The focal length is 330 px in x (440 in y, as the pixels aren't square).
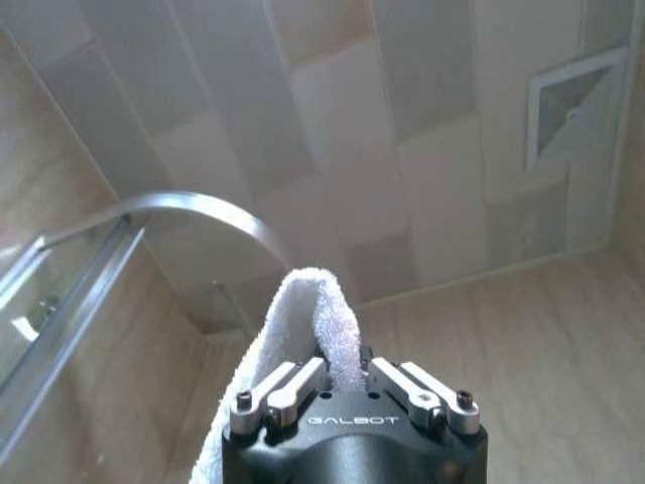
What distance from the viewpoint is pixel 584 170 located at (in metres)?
0.993

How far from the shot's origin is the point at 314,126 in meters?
1.017

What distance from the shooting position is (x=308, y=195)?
3.716 ft

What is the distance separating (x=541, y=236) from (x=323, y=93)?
808mm

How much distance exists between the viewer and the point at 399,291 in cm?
126.3

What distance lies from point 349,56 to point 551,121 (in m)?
0.598

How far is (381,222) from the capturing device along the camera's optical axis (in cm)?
115.3

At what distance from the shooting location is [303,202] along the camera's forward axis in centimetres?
114.8

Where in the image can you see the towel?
(313, 308)

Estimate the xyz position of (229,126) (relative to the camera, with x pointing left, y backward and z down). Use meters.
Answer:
(0.307, -1.043, -0.287)

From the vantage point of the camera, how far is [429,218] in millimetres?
1124

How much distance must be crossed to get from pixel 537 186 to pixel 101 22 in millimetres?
1366

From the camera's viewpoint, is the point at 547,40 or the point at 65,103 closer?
the point at 547,40

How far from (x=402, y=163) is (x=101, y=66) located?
0.957 m

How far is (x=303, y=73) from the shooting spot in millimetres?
946

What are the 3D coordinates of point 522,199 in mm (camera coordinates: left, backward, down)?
(-639, -1058, -115)
